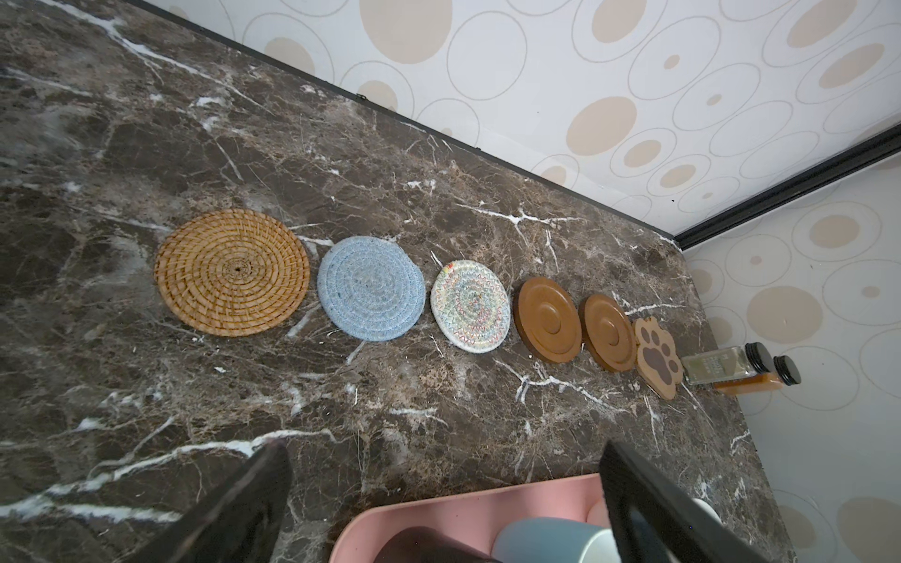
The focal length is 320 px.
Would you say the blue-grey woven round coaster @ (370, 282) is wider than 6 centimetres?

Yes

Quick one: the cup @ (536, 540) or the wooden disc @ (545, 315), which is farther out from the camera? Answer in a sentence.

My answer is the wooden disc.

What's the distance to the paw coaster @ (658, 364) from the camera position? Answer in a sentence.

I'd estimate 49.9 centimetres.

